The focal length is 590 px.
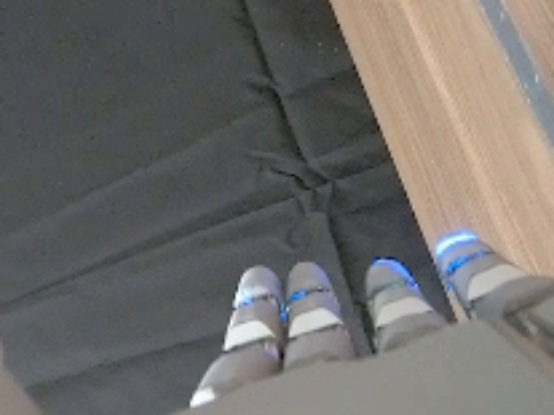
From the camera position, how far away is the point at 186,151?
66.5 centimetres

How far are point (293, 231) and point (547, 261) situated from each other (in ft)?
1.094

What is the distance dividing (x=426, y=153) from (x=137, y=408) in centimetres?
37.8

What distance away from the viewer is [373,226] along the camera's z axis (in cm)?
60.6

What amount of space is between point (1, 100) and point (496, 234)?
2.071ft

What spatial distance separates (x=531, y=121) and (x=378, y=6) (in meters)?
0.180

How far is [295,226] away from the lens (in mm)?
622

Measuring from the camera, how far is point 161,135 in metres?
0.676

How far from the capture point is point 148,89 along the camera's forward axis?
2.276 feet

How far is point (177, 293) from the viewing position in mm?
629

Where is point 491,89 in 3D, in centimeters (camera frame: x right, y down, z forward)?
(9.5, -5.0, 30.5)

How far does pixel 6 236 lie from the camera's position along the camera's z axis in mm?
682

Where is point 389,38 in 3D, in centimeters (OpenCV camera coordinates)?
(7.1, -10.5, 43.0)

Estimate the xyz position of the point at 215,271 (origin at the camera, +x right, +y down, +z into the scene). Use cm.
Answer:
(-6.9, 6.3, 62.8)

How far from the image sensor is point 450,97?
0.355 meters

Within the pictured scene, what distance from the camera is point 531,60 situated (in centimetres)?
26.5
